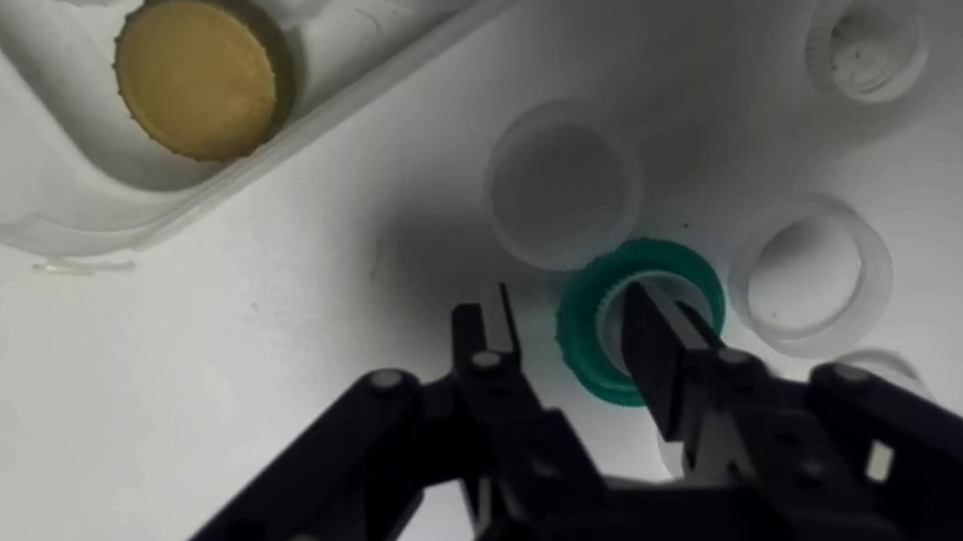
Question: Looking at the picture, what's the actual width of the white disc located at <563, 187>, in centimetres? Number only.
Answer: 4.1

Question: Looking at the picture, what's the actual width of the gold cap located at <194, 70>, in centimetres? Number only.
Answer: 3.9

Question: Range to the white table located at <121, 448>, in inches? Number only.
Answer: 7.2

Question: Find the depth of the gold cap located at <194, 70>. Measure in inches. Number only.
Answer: 5.8

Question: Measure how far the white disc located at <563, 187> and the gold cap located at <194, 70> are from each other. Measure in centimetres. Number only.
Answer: 9.4

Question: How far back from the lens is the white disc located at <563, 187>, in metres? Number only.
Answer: 0.176

